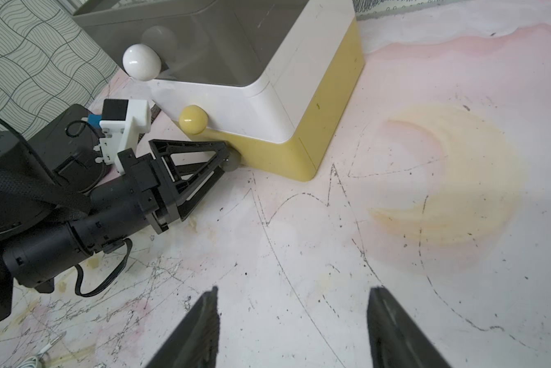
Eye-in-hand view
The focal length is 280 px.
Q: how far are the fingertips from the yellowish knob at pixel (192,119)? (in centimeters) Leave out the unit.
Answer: 22.1
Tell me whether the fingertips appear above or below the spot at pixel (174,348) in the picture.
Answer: above
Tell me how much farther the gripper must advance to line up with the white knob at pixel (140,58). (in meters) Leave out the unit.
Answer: 0.169
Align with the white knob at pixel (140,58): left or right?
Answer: left
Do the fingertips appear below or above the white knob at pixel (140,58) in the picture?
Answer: below
